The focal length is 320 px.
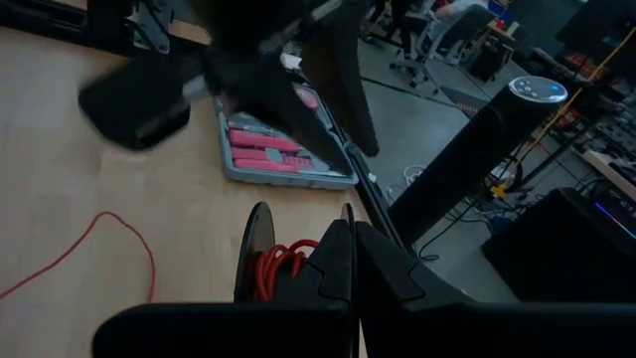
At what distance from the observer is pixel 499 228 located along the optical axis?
2122 millimetres

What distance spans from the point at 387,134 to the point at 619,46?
1.414m

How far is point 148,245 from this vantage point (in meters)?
0.308

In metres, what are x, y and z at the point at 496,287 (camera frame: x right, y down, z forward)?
(0.984, 0.600, 1.790)

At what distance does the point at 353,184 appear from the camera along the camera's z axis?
48.6 cm

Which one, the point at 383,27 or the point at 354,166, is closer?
the point at 354,166

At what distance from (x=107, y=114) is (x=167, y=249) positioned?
0.719ft

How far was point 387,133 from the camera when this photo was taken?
8.225ft

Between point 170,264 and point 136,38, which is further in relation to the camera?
point 136,38

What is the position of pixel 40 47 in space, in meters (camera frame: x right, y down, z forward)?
(-0.371, -0.177, 0.421)

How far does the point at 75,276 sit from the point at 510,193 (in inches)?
103.98

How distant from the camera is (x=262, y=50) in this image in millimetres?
155

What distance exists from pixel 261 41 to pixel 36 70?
1.336 feet

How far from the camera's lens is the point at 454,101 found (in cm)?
372.3

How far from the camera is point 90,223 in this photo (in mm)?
298

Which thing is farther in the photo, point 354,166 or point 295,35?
point 354,166

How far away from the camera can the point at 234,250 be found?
346 millimetres
